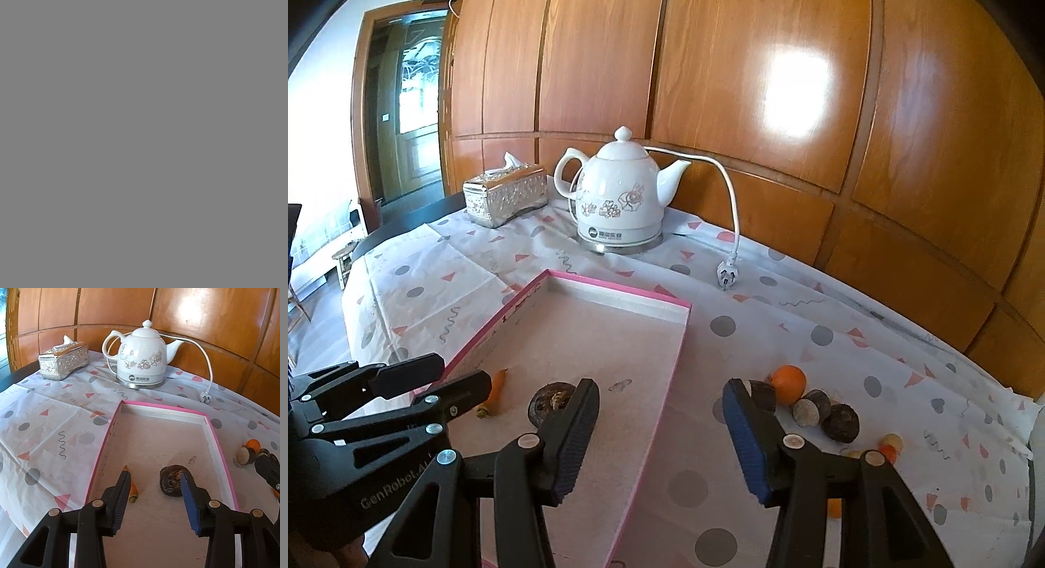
The dark round fruit at pixel [172, 480] and the white kettle at pixel [142, 357]: how much farther off is the second one, in cm? Reply in plain English.

The white kettle at pixel [142, 357] sits 18.0cm further back.

How much farther into the scene does the silver tissue box at pixel [65, 362] lie than the pink-rimmed tray at pixel [212, 436], in cm? Reply in plain English.

About 16.2cm further away.

how far away is pixel [166, 419] from the camera in this shot
[cm] Reply in plain English.

The depth is 31.1cm.

Pixel [230, 513] — depth, in cm? Reply in plain English.

Pixel [230, 513] sits about 5.8cm away.

I want to know how far pixel [175, 380] is from the camera. [cm] Reply in plain English.

Roughly 48.7cm from the viewpoint.

Which of pixel [77, 494] and pixel [253, 482] is at the front, depth-wise? Reply in plain English.

Pixel [77, 494] is nearer the lens.

I want to know how far the white kettle at pixel [142, 357] is from the pink-rimmed tray at pixel [212, 436]. [cm] Reply in plain English.

approx 25.8cm

